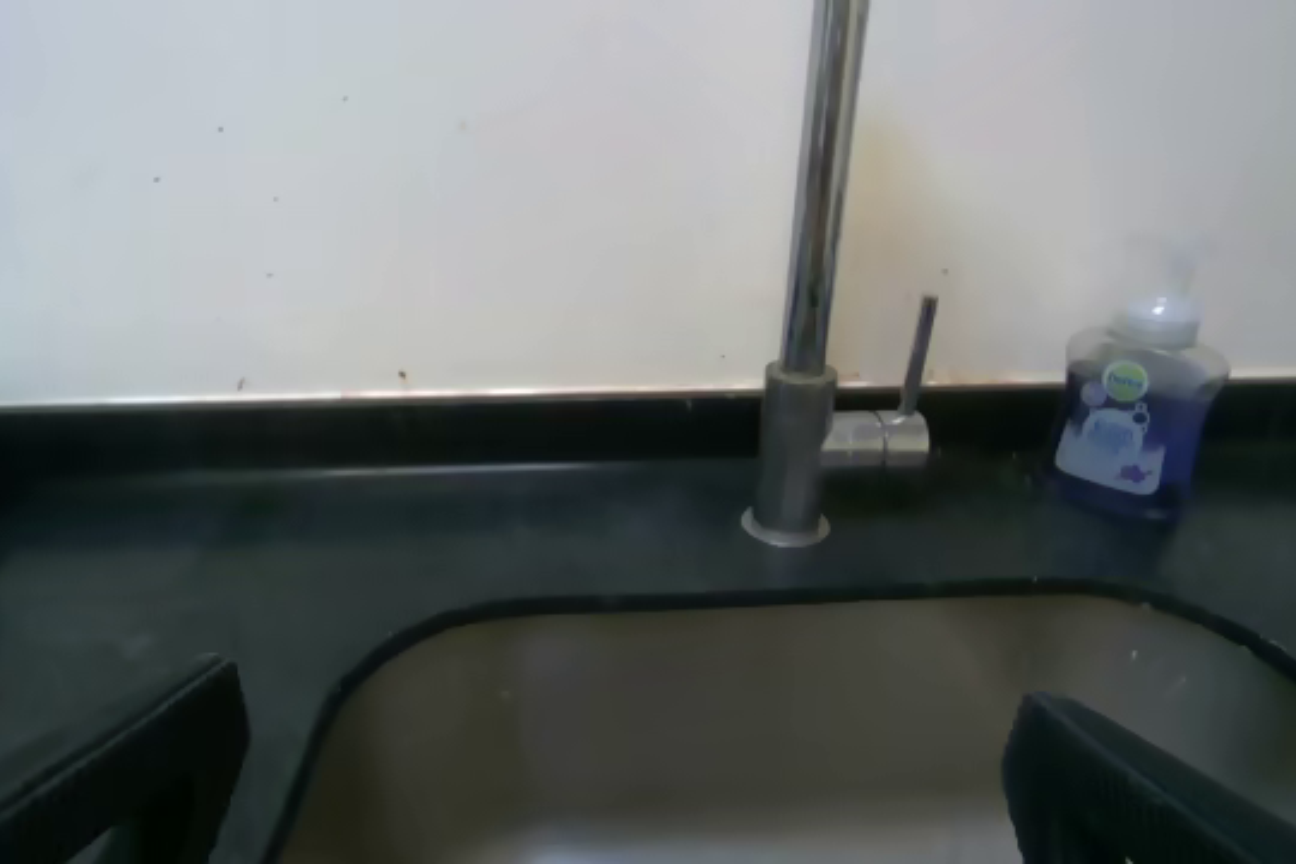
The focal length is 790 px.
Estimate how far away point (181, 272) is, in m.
0.469
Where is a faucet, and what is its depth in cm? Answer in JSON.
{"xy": [817, 440], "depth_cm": 41.7}
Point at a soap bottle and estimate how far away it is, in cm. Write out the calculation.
Pixel: (1143, 373)
Edges: (1121, 514), (1159, 292)
Size in pixels = √((1159 − 1121)² + (514 − 292)²) = 225 px
Actual size ≈ 13.2 cm
Depth = focal length × actual size ÷ size in pixels = 790 × 13.2 ÷ 225 = 46.3 cm
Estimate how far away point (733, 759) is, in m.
0.427
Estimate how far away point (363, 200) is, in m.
0.460
